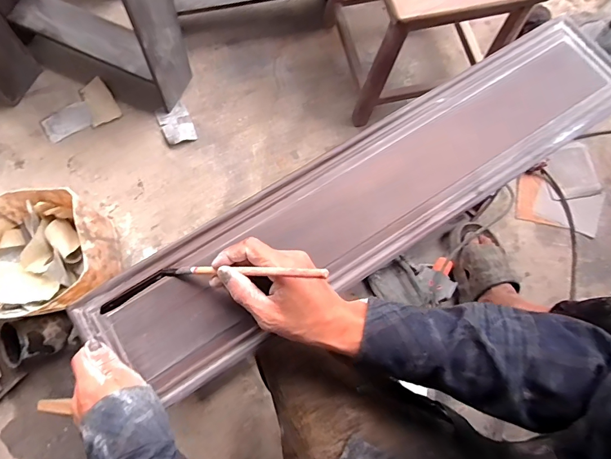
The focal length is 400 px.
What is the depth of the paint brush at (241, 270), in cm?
39.0
